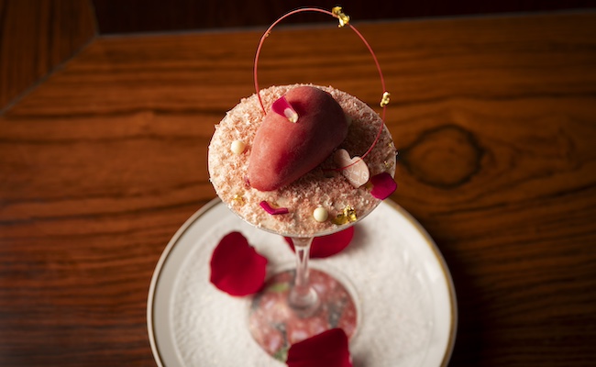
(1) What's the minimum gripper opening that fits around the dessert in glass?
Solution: 3.5 inches
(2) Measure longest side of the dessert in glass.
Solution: 7.2 inches
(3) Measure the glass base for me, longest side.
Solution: 2.8 inches
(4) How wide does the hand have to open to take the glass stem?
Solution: 0.3 inches
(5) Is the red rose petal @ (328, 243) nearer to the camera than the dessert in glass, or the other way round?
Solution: the dessert in glass
